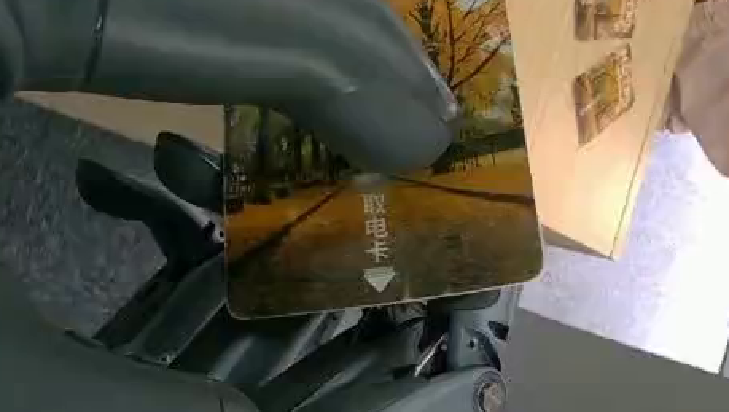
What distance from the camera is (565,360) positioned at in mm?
1124

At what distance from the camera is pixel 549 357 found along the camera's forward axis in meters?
1.15

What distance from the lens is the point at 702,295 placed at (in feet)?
8.68

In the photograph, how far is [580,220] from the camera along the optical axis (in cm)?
53.3

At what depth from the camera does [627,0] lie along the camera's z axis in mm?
521

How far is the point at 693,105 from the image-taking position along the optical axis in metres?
0.87

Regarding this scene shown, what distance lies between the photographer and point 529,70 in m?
0.46

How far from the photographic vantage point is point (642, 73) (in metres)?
0.56

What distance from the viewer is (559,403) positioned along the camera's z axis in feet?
3.58

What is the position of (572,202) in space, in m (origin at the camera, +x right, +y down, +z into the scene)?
(0.161, -0.003, 0.519)
